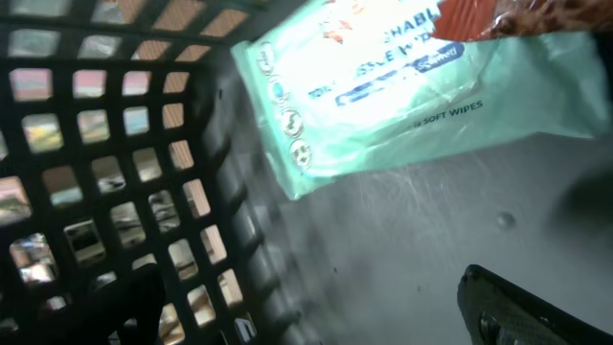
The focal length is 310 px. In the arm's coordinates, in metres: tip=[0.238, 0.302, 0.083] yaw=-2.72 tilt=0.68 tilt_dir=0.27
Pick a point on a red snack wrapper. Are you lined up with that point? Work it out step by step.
Red snack wrapper: at (475, 19)
Going straight down, the gripper lands at: (397, 205)
Error right in the picture ~ 0.026 m
Error up in the picture ~ 0.075 m
Picture right, in the arm's axes = (cos(yaw), sin(yaw)) = (cos(-2.72), sin(-2.72)) = (-0.912, -0.409)
Picture up, in the arm's axes = (-sin(yaw), cos(yaw)) = (0.409, -0.912)
Move = error right * picture right + error up * picture up = 0.026 * (-0.912, -0.409) + 0.075 * (0.409, -0.912) = (0.007, -0.079) m
New position = tip + move = (0.238, 0.302) + (0.007, -0.079) = (0.245, 0.223) m
Distance to move = sqrt(0.007**2 + (-0.079)**2) = 0.079 m
Lined up (within 0.02 m)? 0.079 >= 0.02, so no
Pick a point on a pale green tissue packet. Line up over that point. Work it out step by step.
Pale green tissue packet: at (377, 97)
Going straight down, the gripper lands at: (397, 205)
Error right in the picture ~ -0.004 m
Error up in the picture ~ 0.051 m
Picture right, in the arm's axes = (cos(yaw), sin(yaw)) = (cos(-2.72), sin(-2.72)) = (-0.912, -0.409)
Picture up, in the arm's axes = (-sin(yaw), cos(yaw)) = (0.409, -0.912)
Move = error right * picture right + error up * picture up = -0.004 * (-0.912, -0.409) + 0.051 * (0.409, -0.912) = (0.025, -0.045) m
New position = tip + move = (0.238, 0.302) + (0.025, -0.045) = (0.263, 0.257) m
Distance to move = sqrt(0.025**2 + (-0.045)**2) = 0.051 m
Lined up before the move (within 0.02 m)? 0.051 >= 0.02, so no
